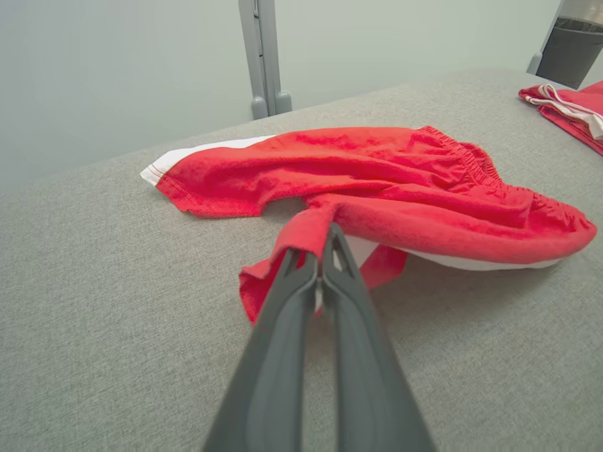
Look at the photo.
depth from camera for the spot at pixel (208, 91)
The spot at pixel (208, 91) is at a depth of 72 cm.
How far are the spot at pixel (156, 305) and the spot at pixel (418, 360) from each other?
Going straight from the spot at pixel (156, 305) to the spot at pixel (418, 360) covers 19 cm.
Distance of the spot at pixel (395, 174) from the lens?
The spot at pixel (395, 174) is at a depth of 27 cm.
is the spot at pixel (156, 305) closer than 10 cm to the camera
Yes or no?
No
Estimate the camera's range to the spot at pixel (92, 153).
The photo places the spot at pixel (92, 153) at a depth of 69 cm.
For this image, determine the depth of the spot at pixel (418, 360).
The spot at pixel (418, 360) lies at roughly 21 cm from the camera.
